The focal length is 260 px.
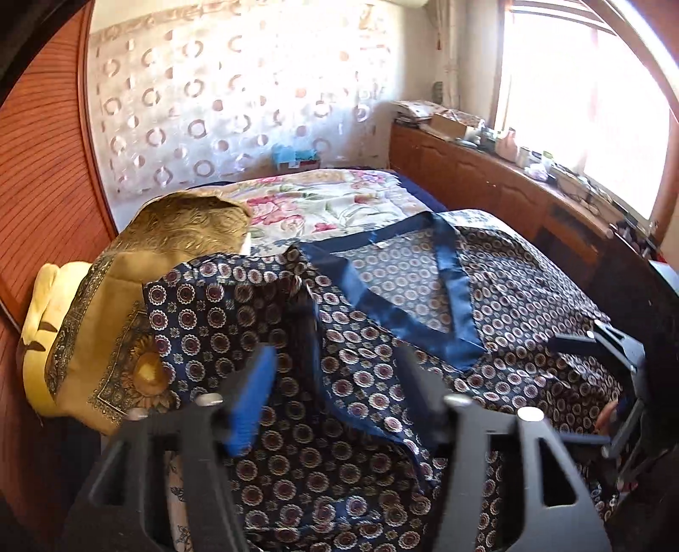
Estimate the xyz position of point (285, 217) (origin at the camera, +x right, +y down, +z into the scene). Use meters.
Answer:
(-0.188, -0.271, 0.976)

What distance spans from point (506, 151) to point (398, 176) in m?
0.81

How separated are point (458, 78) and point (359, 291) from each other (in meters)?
2.31

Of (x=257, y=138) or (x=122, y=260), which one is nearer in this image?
(x=122, y=260)

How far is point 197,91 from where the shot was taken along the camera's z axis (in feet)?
4.05

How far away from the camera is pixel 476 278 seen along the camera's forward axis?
1.039 ft

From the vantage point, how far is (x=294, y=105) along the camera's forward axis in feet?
5.22

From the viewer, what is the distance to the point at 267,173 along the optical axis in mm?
1856

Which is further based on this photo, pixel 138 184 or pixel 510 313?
pixel 138 184

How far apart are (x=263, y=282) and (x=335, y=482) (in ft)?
0.60

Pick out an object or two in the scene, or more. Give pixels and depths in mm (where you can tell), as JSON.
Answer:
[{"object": "cluttered wooden cabinet", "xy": [488, 170], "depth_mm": 1273}, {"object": "yellow pillow", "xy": [47, 297]}, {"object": "gold-brown patterned cloth", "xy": [170, 238], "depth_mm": 240}, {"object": "floral bedspread", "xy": [323, 200], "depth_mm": 1101}]

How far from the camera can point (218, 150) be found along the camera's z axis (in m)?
1.59

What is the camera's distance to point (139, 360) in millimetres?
154

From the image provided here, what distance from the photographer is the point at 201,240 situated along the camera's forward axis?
0.25m

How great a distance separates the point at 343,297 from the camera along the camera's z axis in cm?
27.2

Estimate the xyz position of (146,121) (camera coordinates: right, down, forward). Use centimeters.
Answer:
(-132.3, -116.7, 119.7)

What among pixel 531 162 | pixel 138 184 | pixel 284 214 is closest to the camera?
pixel 284 214

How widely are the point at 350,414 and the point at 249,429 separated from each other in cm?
12.6
